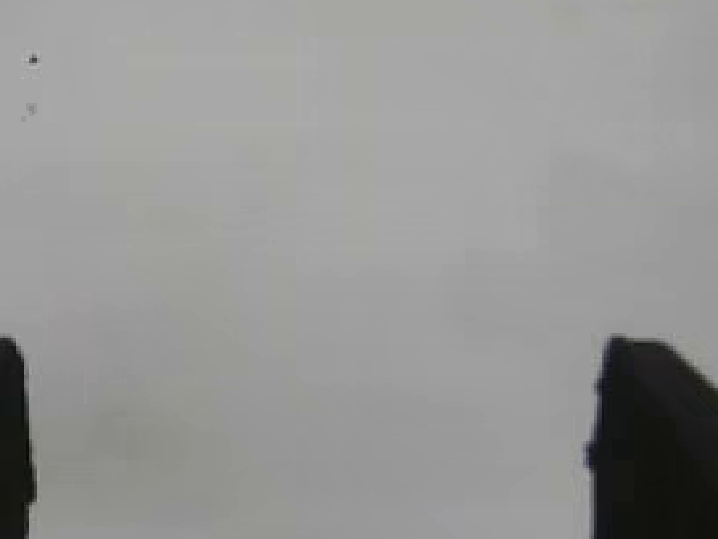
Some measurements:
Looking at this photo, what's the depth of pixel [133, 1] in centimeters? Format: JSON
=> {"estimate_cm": 42}
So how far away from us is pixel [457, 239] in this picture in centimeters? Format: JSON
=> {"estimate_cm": 38}
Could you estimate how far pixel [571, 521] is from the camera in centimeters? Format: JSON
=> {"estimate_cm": 34}
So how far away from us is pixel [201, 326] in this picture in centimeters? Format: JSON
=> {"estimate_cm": 37}
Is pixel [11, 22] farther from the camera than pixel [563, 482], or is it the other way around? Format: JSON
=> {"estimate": "pixel [11, 22]"}
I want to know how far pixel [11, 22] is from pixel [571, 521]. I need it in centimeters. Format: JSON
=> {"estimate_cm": 22}
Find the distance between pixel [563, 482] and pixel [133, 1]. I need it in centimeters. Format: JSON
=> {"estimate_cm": 20}
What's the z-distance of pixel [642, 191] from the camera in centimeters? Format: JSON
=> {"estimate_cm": 39}
